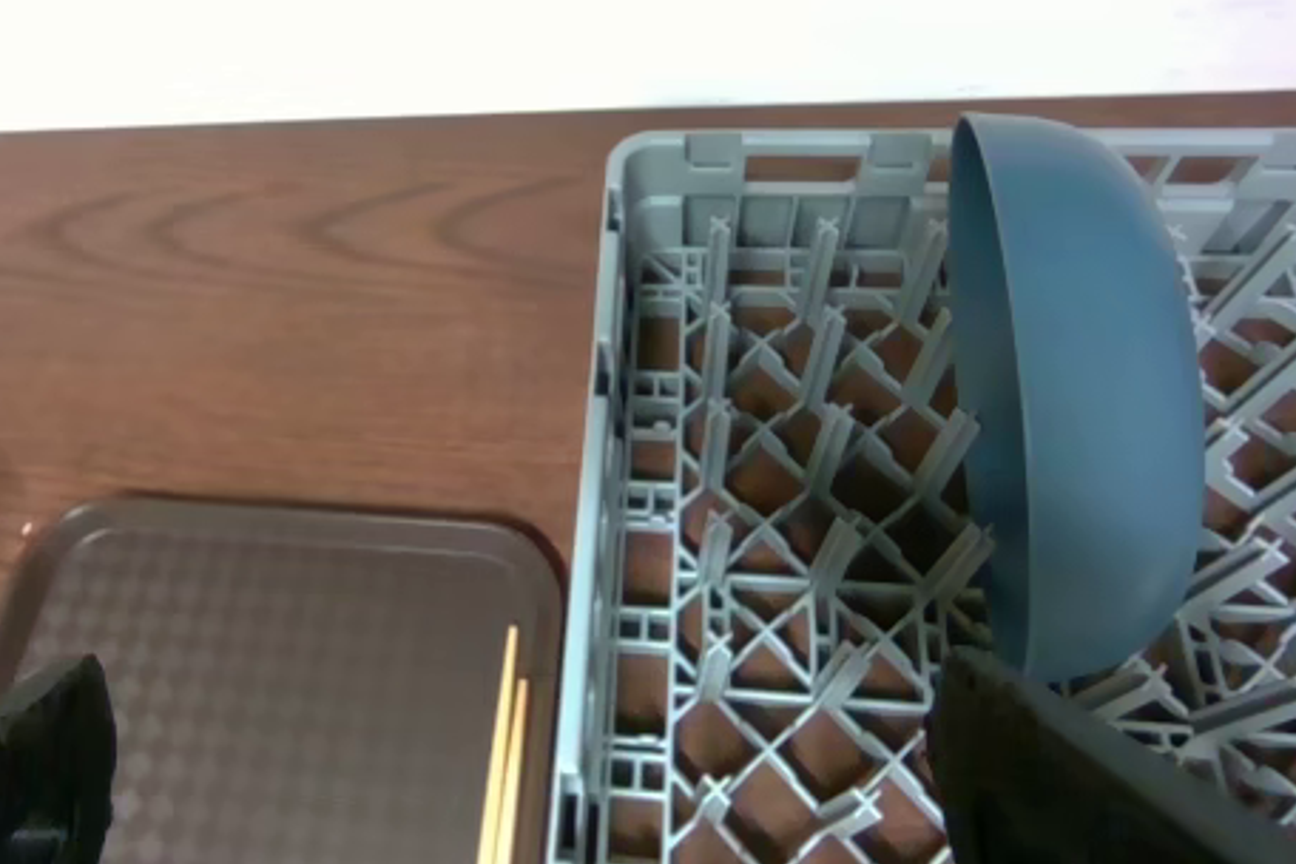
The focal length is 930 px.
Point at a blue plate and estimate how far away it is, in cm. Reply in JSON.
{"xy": [1078, 373], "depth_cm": 23.8}
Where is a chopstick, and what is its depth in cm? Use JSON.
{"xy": [510, 672], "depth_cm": 44.9}
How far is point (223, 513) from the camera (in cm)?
51.3
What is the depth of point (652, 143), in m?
0.489
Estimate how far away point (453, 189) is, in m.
0.623
